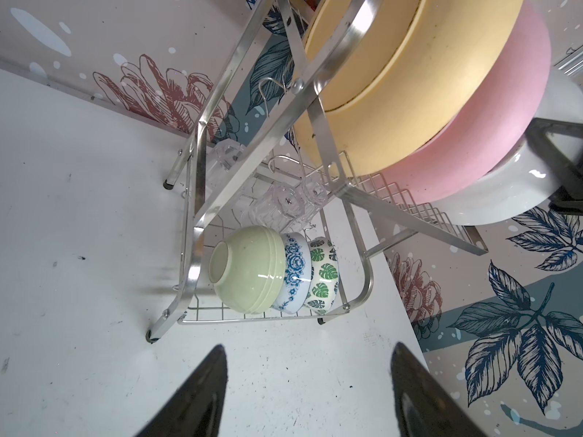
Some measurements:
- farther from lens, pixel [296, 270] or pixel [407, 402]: pixel [296, 270]
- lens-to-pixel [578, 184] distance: 0.203 m
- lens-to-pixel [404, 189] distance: 0.222 m
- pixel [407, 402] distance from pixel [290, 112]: 0.157 m
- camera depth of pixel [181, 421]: 0.066 m
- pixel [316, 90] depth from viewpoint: 0.155 m
